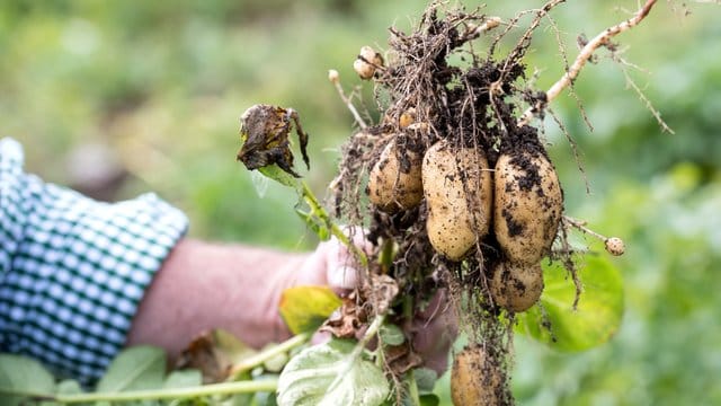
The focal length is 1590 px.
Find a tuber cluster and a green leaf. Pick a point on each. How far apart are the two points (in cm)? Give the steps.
Tuber cluster: pixel (480, 205), depth ≈ 97.2 cm
Green leaf: pixel (587, 312), depth ≈ 117.9 cm
Offset across the image ≈ 12.4 cm
Depth offset = 117.9 - 97.2 = 20.7 cm
Total distance = √(offset across the image² + depth offset²) = √(12.4² + 20.7²) = 24.1 cm
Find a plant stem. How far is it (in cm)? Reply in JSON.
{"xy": [331, 223], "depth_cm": 107.6}
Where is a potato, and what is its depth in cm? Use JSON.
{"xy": [454, 199], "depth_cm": 96.4}
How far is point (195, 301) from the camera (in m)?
1.411
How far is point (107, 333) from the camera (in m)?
1.369
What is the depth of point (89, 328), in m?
1.366
